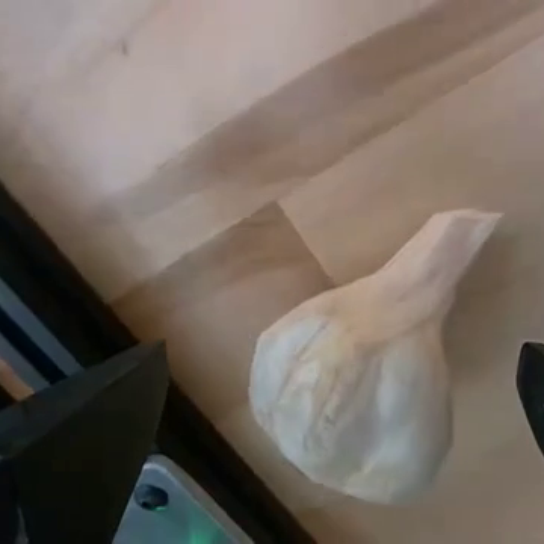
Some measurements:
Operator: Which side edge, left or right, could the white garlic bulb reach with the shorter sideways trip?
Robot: right
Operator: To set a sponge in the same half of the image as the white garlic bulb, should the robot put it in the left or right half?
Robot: right
